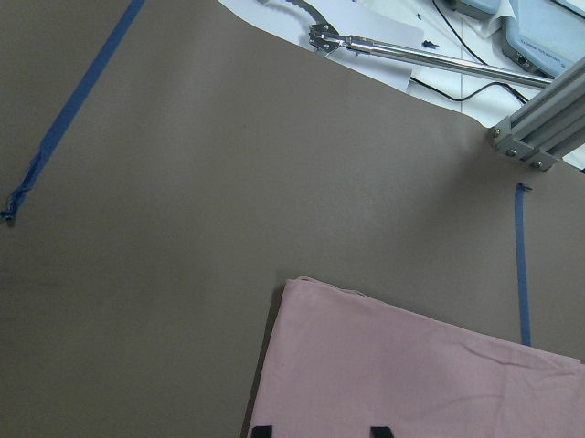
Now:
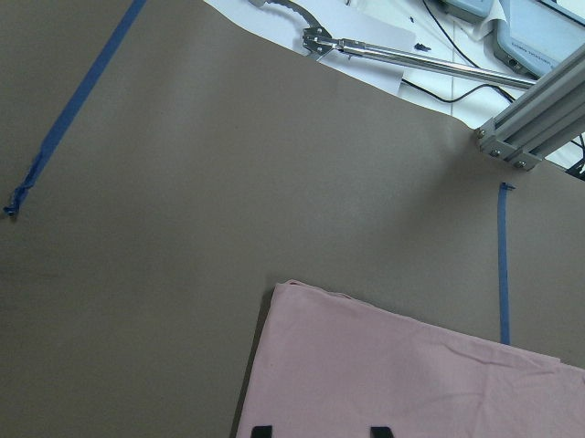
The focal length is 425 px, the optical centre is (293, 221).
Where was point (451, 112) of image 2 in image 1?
[461, 111]
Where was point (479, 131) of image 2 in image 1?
[494, 130]
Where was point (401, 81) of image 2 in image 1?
[410, 79]
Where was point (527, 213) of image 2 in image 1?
[545, 214]
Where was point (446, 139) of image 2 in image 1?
[460, 138]
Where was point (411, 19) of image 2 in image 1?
[419, 16]
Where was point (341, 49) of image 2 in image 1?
[348, 46]
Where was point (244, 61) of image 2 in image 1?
[251, 58]
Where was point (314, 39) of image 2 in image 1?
[321, 36]
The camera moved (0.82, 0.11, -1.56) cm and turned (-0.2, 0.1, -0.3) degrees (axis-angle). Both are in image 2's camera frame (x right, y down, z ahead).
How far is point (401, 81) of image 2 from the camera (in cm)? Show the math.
In image 1: (410, 79)
Lens distortion: small
Corrected for the turn = (410, 79) rotated by (0.2, -0.1, 0.3) degrees = (410, 78)
Parallax in x = 410 − 401 = 9 px, too small to triangulate
Estimated depth ≈ 62.9 cm
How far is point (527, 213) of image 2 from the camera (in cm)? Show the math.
In image 1: (545, 214)
Lens distortion: small
Corrected for the turn = (545, 214) rotated by (0.2, -0.1, 0.3) degrees = (544, 214)
Parallax in x = 544 − 527 = 17 px
Pixels from centre = 544 − 293 = 251 px
Depth = (focal length × move right − pixels from centre × move ahead) ÷ parallax = (425 × 0.82 − 251 × (-1.56)) ÷ 17 = (348.5 − (-391.56)) ÷ 17 = 740.06 ÷ 17 = 43.5 cm
